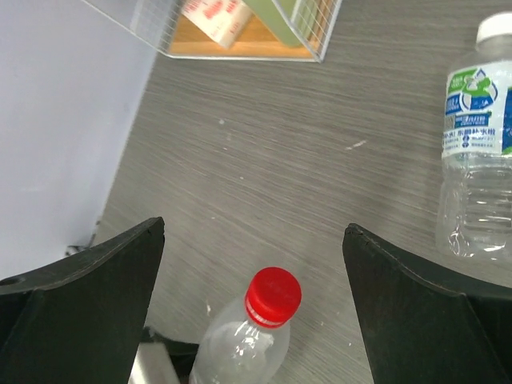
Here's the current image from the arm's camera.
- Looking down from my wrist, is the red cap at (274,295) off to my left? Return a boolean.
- False
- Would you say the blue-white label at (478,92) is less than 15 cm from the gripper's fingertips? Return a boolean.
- False
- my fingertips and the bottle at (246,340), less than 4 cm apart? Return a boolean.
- False
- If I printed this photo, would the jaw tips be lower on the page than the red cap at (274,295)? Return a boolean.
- False
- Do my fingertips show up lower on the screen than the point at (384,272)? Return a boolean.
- False
